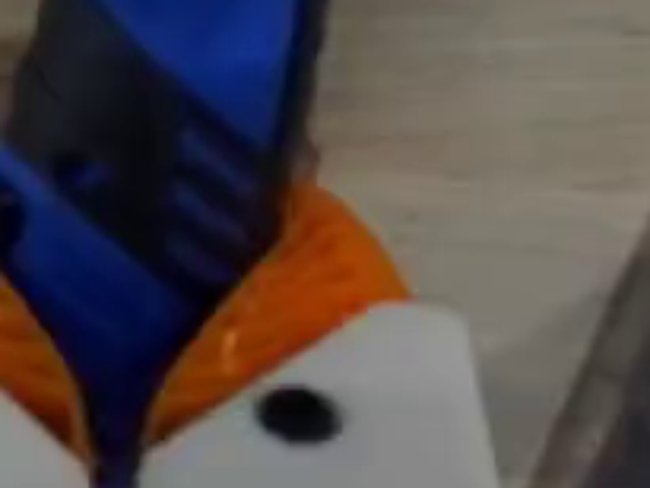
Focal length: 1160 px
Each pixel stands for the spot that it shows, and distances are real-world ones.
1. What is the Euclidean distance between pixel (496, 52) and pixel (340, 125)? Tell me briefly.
Pixel (496, 52) and pixel (340, 125) sit about 2.8 cm from each other.
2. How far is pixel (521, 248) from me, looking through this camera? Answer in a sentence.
Relative to the camera, pixel (521, 248) sits at a depth of 22.6 cm.
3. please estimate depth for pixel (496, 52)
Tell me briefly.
Judging by eye, pixel (496, 52) is 20.3 cm from the camera.
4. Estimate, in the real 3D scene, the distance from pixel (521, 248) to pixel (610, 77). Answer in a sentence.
Measured point to point, pixel (521, 248) and pixel (610, 77) are 3.6 cm apart.
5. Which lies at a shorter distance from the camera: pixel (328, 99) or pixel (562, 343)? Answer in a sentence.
Comparing how far pixel (328, 99) and pixel (562, 343) are from the camera, the nearer is pixel (328, 99).
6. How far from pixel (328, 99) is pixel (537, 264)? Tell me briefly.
Straight-line distance, pixel (537, 264) to pixel (328, 99): 5.4 cm.
